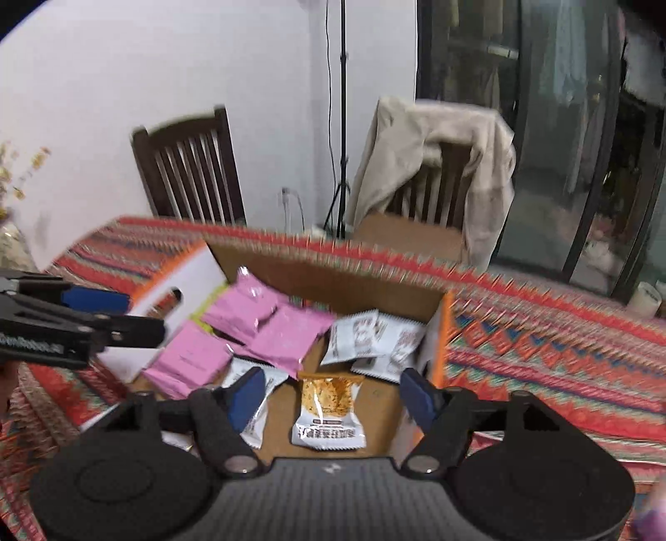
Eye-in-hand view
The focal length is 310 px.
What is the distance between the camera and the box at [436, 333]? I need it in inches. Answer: 11.1 in
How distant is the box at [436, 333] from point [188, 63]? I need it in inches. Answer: 42.4 in
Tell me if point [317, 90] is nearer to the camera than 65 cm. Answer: no
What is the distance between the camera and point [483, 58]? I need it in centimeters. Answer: 113.4 cm
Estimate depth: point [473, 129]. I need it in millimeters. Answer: 822 mm
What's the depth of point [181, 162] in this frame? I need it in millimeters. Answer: 817 mm
